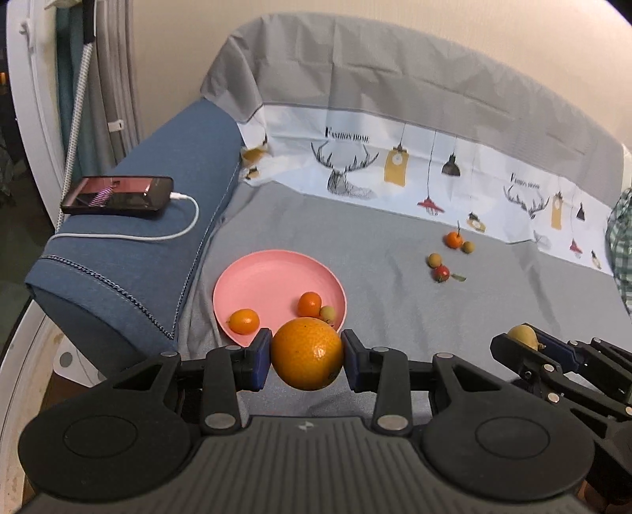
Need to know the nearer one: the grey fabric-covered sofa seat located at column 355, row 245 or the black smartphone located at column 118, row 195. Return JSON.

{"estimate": "black smartphone"}

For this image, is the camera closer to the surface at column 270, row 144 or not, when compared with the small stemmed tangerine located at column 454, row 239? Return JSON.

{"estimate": false}

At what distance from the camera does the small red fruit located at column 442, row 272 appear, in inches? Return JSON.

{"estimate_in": 21.1}

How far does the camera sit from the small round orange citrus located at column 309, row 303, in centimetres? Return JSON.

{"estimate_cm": 42.4}

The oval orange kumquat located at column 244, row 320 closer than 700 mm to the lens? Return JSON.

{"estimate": true}

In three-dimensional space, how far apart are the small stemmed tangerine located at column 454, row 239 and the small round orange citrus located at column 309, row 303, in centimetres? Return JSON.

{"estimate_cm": 39.2}

